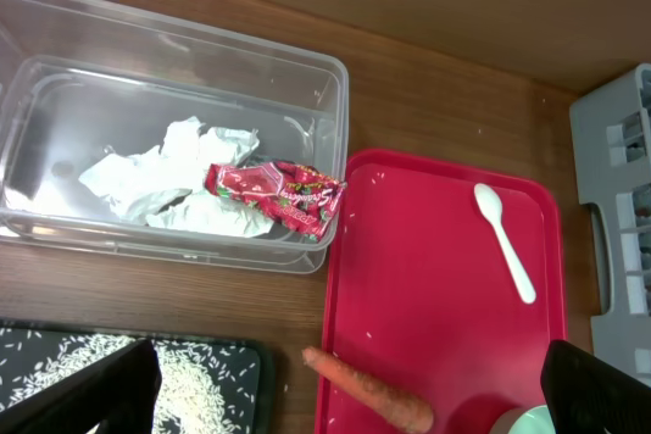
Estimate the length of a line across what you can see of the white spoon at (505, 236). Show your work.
Real span ≈ 15.4 cm
Opposite edges: (481, 184), (534, 300)
Span in pixels = √((534 − 481)² + (300 − 184)²) = 128 px
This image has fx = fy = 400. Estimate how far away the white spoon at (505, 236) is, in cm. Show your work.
Distance = focal length × real span ÷ span in pixels = 400 × 15.4 ÷ 128 = 48.1 cm
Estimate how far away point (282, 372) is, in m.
0.389
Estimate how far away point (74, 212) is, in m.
0.370
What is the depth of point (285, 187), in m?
0.354
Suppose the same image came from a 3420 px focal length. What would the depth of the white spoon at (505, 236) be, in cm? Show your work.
Distance = focal length × real span ÷ span in pixels = 3420 × 15.4 ÷ 128 = 411.5 cm
